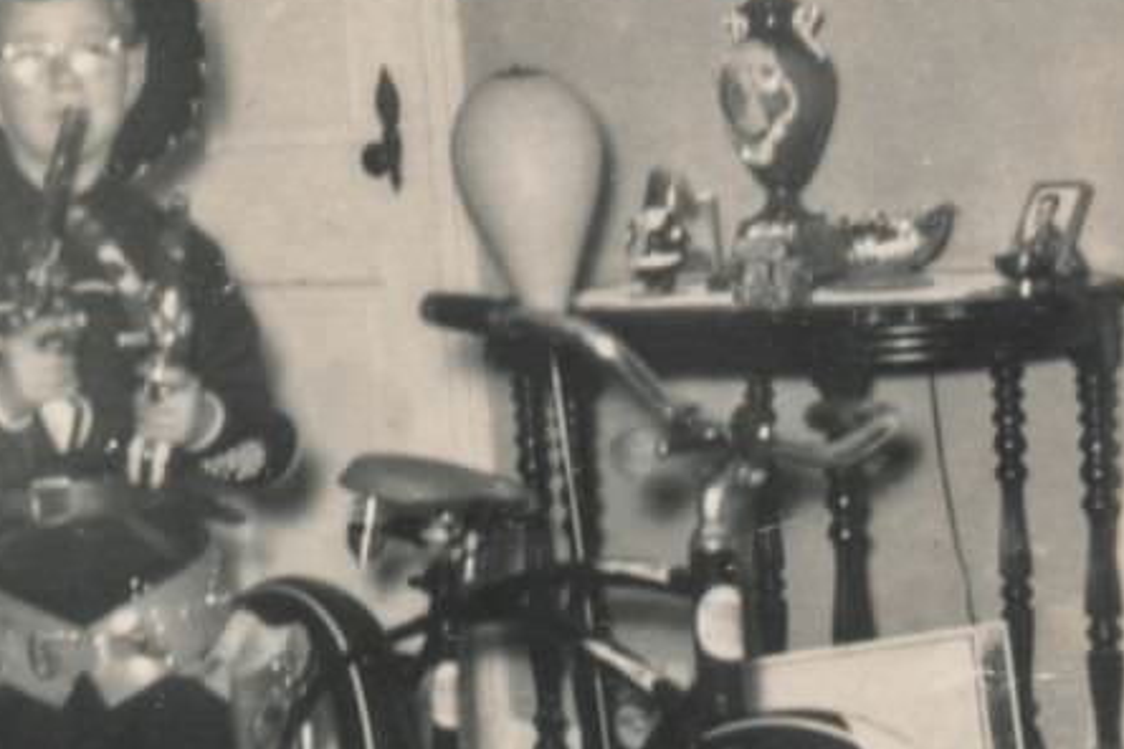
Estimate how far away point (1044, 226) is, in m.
2.752
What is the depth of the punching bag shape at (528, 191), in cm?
275.8
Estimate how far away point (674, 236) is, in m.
2.895
